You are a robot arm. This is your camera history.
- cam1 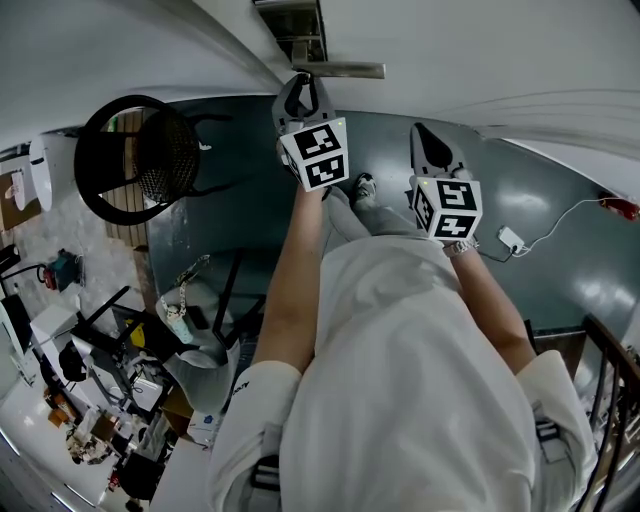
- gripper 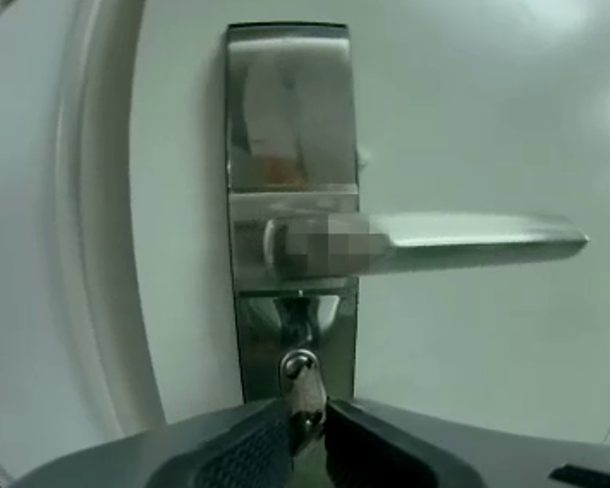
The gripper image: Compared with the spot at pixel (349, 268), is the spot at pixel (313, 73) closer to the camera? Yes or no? no
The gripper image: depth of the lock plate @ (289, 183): Its depth is about 127 mm.
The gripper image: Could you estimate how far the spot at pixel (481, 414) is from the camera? 151 mm from the camera.
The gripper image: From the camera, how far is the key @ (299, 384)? About 130 mm from the camera.
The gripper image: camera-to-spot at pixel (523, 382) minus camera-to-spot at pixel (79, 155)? Approximately -30 mm.
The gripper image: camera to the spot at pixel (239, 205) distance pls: 125 mm from the camera.
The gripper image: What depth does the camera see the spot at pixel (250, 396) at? About 131 mm from the camera.
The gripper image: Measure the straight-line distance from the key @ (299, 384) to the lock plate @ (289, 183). approx 107 mm
